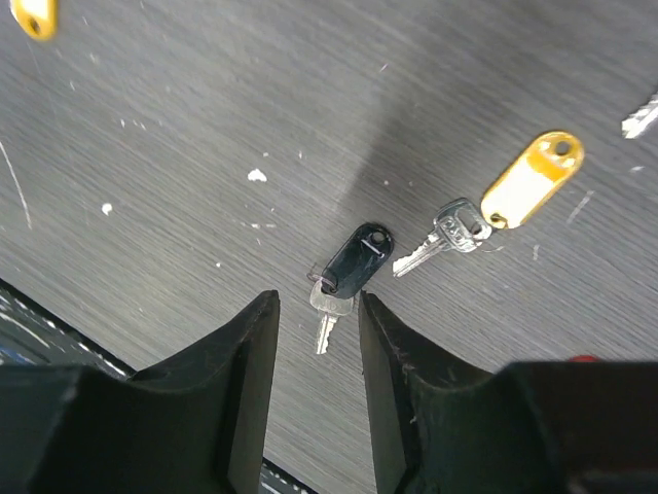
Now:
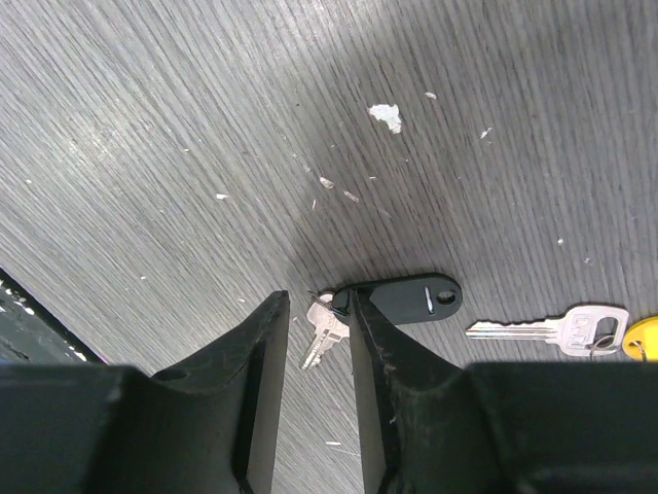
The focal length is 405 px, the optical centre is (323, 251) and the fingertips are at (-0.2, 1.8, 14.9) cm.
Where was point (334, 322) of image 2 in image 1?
[329, 303]
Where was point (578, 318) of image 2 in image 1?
[444, 223]
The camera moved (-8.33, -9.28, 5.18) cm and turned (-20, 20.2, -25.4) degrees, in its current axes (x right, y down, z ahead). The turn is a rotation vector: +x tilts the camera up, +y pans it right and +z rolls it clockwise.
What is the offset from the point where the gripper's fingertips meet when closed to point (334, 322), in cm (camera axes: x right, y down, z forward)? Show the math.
Same point in image 1: (329, 303)
Lens distortion: small
Without the rotation = (329, 303) rotated by (20, -20.2, 25.4) degrees = (191, 125)
Disparity in y = 125 − 322 = -197 px
Pixels from centre = 125 − 251 = -126 px
Depth = (focal length × move down − pixels from centre × move ahead) / disparity = (405 × (-9.28) − (-126) × 5.18) / (-197) = (-3758.4 − (-652.68)) / (-197) = -3105.72 / (-197) = 15.8 cm
Right of the camera = (x − centre x) × depth / focal length = (334 − 323) × 15.8 / 405 = 0.4 cm
Down from the camera = (y − centre y) × depth / focal length = (322 − 251) × 15.8 / 405 = 2.8 cm
From the fingertips = (right, down, depth) − fingertips = (0.4, 2.8, 15.8) − (-0.2, 1.8, 14.9) = (0.6, 1.0, 0.9) cm
Would closing now pinch that exact spot? maybe
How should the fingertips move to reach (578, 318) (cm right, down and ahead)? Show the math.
Same point in image 1: (444, 223)
Lens distortion: small
Without the rotation = (444, 223) rotated by (20, -20.2, 25.4) degrees = (336, 106)
Disparity in x = 336 − 578 = -242 px
Pixels from centre = 336 − 323 = 13 px
Depth = (focal length × move right − pixels from centre × move ahead) / disparity = (405 × (-8.33) − 13 × 5.18) / (-242) = (-3373.65 − 67.34) / (-242) = -3440.99 / (-242) = 14.2 cm
Right of the camera = (x − centre x) × depth / focal length = (578 − 323) × 14.2 / 405 = 8.9 cm
Down from the camera = (y − centre y) × depth / focal length = (318 − 251) × 14.2 / 405 = 2.3 cm
From the fingertips = (right, down, depth) − fingertips = (8.9, 2.3, 14.2) − (-0.2, 1.8, 14.9) = (9.1, 0.5, -0.7) cm
Would closing now pinch that exact spot? no
